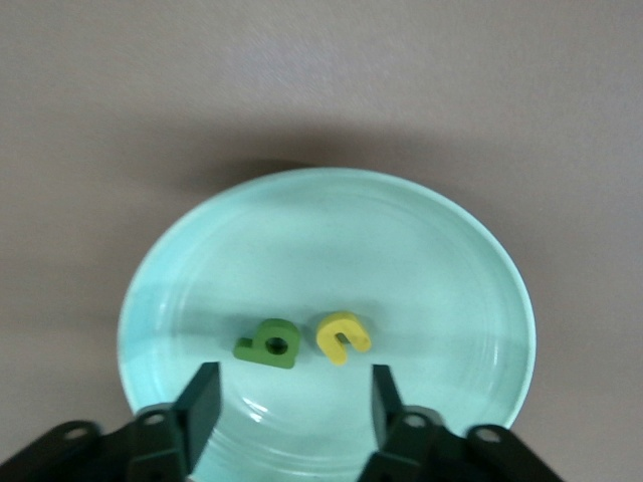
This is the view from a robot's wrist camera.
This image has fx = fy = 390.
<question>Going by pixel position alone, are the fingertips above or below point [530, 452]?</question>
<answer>In the shot, the fingertips are above point [530, 452].</answer>
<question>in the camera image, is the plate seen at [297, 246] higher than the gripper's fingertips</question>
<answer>Yes.</answer>
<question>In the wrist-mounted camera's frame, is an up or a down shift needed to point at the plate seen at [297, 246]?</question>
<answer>In the wrist camera image, pointing straight at the plate requires the gripper to move up.</answer>
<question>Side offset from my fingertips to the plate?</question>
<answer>The horizontal offset in the image from the tool tip to the plate is 0.1 centimetres to the left.</answer>
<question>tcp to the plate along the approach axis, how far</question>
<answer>For the fingertips to be even with the plate, the arm must advance 2.4 centimetres.</answer>
